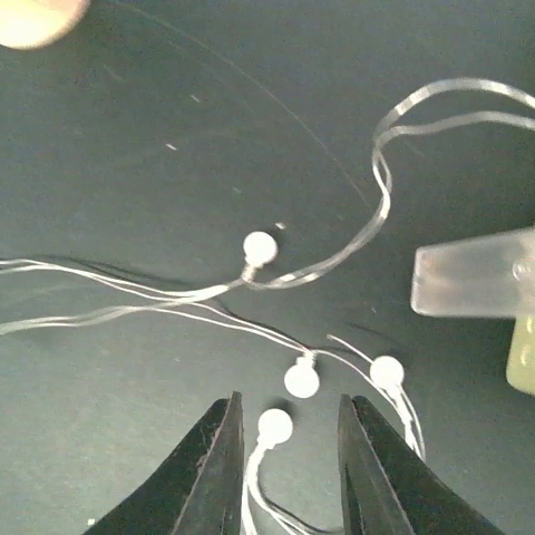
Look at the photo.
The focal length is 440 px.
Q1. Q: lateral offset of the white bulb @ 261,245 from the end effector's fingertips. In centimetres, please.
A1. left: 1.4 cm

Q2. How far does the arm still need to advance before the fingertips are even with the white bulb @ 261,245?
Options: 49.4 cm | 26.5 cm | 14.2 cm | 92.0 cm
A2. 14.2 cm

